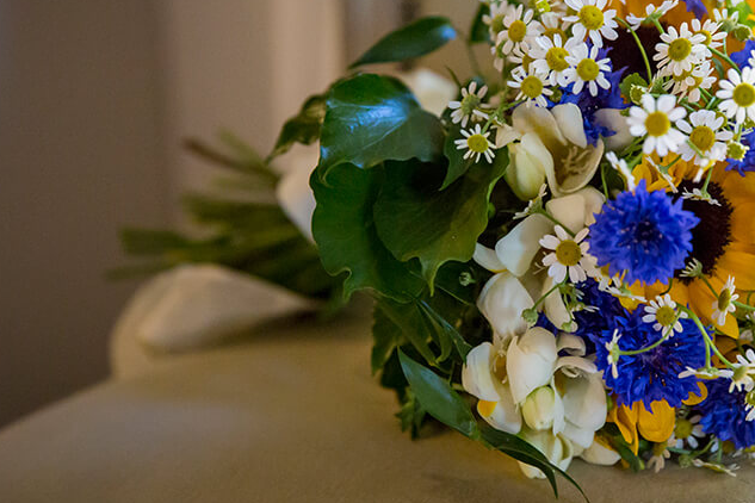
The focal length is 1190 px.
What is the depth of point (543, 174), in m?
0.478
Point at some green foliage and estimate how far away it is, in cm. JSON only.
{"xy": [469, 424], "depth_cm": 47.8}
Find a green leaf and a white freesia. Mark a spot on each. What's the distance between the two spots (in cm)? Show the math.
Green leaf: at (435, 211), depth ≈ 49.6 cm
White freesia: at (549, 150), depth ≈ 48.4 cm
Difference in the image plane ≈ 5.3 cm
Depth difference = 49.6 - 48.4 = 1.2 cm
Distance = sqrt(difference in the image plane^2 + depth difference^2) = sqrt(5.3^2 + 1.2^2) = 5.4 cm
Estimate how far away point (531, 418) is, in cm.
47.8
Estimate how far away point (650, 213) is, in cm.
43.5
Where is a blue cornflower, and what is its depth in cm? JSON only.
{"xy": [647, 364], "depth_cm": 47.7}
